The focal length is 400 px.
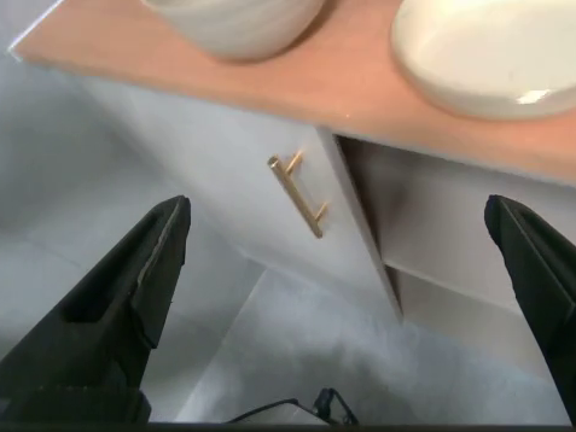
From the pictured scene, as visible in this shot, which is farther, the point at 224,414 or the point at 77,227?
the point at 224,414

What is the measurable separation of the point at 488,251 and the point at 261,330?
26.63 inches

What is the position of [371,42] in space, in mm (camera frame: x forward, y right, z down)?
(315, 68, -139)

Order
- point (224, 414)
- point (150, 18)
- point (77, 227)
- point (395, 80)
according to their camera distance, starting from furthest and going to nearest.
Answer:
point (224, 414), point (77, 227), point (150, 18), point (395, 80)

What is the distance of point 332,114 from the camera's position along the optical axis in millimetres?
281

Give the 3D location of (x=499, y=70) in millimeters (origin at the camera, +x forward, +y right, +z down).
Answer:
(253, 140, -96)

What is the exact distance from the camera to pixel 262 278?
1116 mm

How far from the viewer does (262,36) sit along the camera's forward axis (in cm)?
29.7

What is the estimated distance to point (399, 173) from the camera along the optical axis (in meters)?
0.667

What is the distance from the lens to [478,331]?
75.1 cm

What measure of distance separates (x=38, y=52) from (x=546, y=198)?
71.2 cm

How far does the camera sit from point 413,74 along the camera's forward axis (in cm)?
25.1

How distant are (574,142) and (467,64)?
8.9cm

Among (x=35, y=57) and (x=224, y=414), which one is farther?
(x=224, y=414)

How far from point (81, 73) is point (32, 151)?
17.0 cm

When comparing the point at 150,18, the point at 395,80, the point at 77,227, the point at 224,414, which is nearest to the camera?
the point at 395,80

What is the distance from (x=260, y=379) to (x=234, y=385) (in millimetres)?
74

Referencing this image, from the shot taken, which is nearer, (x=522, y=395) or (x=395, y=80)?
(x=395, y=80)

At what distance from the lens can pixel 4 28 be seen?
0.489 metres

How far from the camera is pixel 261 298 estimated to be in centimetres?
110.9

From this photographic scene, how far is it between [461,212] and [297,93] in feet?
1.331

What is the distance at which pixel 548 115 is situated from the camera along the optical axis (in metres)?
0.220

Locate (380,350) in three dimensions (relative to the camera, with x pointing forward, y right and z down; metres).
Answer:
(0.925, 0.221, 0.318)
